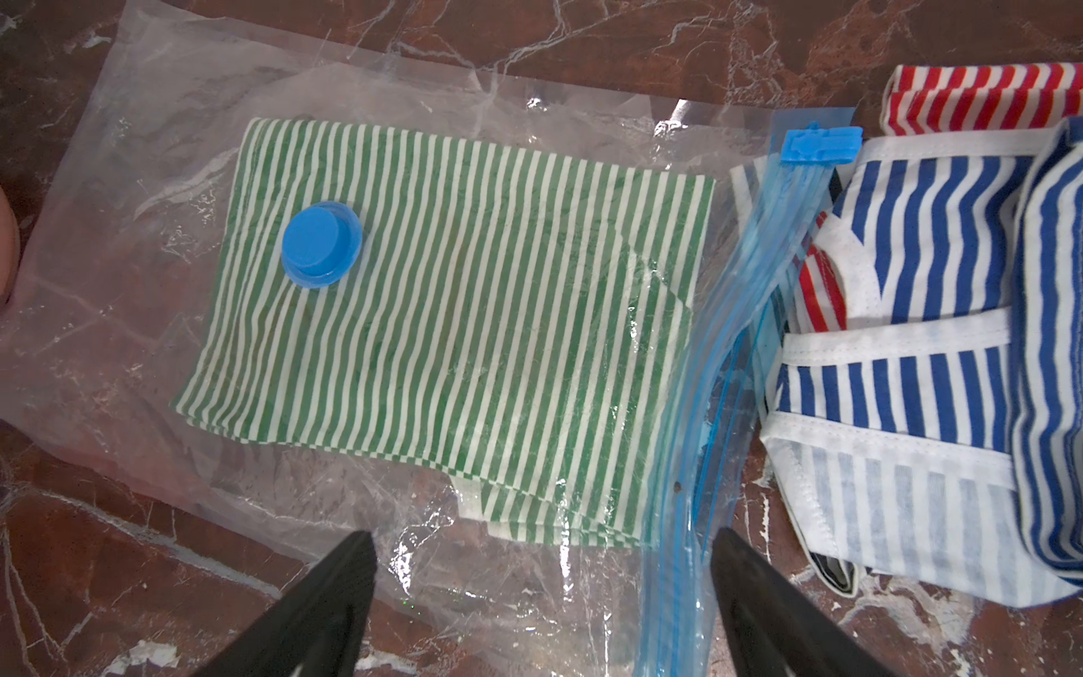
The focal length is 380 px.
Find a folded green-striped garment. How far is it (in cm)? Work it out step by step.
Pixel: (456, 321)
Edge pixels: (221, 265), (673, 371)
Apparent span = √((673 - 221)² + (371 - 265)²) = 464 px
Actual span ≈ 29.3 cm
Distance from the camera = focal length × actual span / apparent span = 380 × 29.3 / 464 = 24.0 cm
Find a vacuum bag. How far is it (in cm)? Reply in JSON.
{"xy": [146, 176], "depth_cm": 26.7}
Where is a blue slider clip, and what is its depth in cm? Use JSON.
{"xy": [820, 143], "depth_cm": 17.8}
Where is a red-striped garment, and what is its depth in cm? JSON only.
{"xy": [985, 95], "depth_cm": 17.6}
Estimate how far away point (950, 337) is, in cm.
14.8
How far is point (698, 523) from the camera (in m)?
0.199
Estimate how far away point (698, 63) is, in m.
0.236
